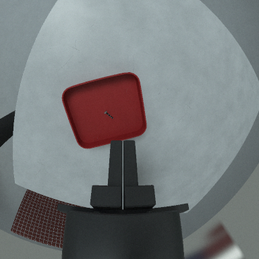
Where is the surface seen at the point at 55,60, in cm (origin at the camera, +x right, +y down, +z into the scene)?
(-13.2, -12.5, 18.5)

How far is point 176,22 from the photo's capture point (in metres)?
0.20

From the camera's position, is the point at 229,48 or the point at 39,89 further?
the point at 229,48

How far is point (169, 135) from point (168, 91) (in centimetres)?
10.2

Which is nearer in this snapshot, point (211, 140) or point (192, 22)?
point (192, 22)

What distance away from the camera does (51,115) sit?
22.3cm

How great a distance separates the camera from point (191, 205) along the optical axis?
1.623 ft

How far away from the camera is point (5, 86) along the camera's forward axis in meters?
0.71

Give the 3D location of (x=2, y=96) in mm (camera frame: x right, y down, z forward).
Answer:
(-1108, -291, 732)

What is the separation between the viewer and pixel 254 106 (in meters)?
0.34

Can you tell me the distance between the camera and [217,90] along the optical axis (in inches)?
10.99

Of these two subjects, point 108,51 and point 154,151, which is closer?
point 108,51

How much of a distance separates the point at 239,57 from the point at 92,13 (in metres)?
0.41

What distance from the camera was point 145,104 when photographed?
0.26 m

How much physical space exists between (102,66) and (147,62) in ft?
0.28

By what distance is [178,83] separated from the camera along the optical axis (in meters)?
0.25

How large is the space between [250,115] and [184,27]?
0.41 meters
